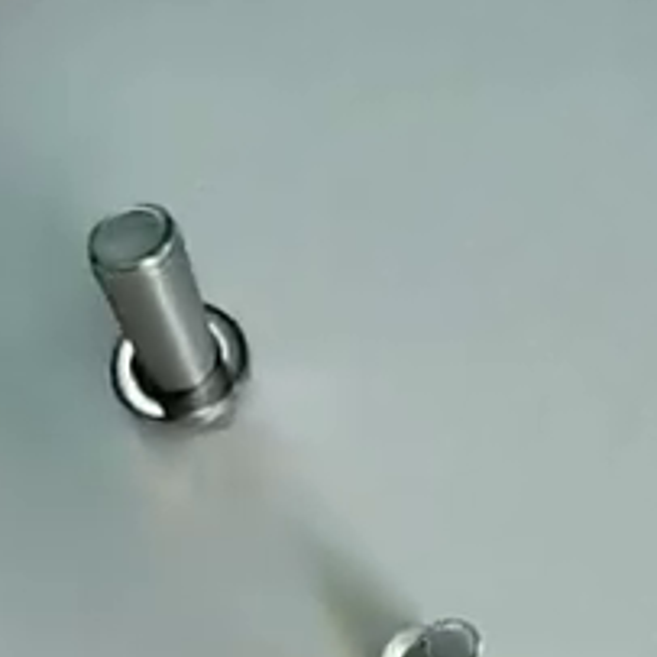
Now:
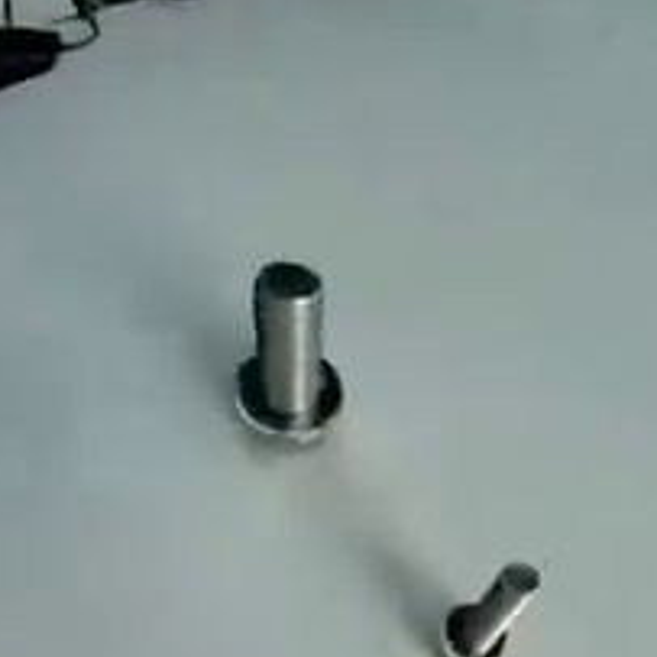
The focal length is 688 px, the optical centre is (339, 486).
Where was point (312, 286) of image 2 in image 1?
[161, 239]
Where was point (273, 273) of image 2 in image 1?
[111, 229]
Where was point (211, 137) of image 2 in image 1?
[121, 49]
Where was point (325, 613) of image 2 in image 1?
[237, 631]
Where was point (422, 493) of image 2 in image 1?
[355, 471]
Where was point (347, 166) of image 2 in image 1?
[276, 63]
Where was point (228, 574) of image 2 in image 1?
[125, 587]
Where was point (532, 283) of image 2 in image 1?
[500, 187]
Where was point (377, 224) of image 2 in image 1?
[308, 129]
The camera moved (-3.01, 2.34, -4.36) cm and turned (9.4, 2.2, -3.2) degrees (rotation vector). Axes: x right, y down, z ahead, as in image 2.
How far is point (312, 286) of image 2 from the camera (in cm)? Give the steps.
In image 1: (161, 239)
Lens distortion: too large to triangulate
Estimated depth ≈ 17.6 cm
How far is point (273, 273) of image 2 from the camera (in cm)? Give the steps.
In image 1: (111, 229)
Lens distortion: too large to triangulate
Estimated depth ≈ 17.7 cm
